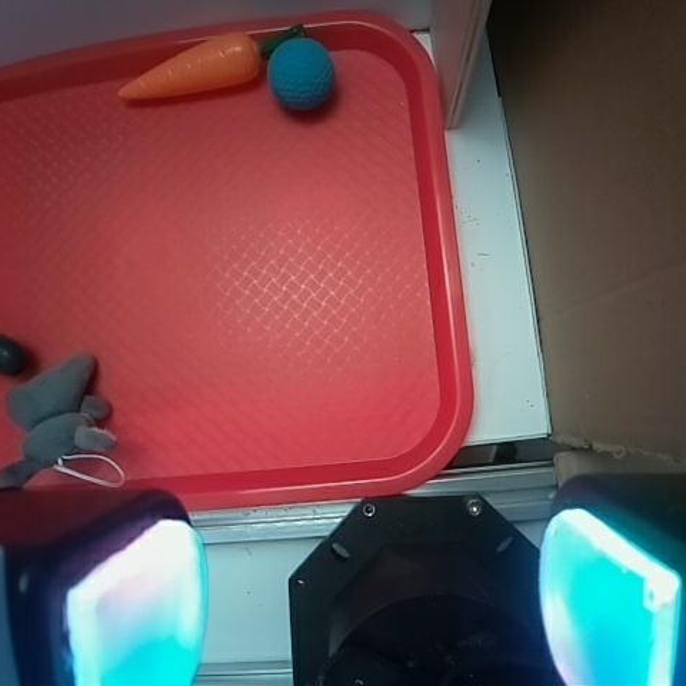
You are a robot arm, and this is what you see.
Width-wise, the blue ball at (302, 73) comes in at 1.7 inches.
distance from the blue ball at (302, 73) to the carrot at (192, 67) is roughly 2.9 inches
